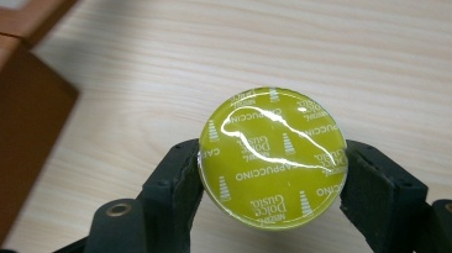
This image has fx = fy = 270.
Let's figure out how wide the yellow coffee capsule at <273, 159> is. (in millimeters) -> My estimate is 45 millimetres.
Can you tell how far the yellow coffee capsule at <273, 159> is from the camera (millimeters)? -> That's 80 millimetres.
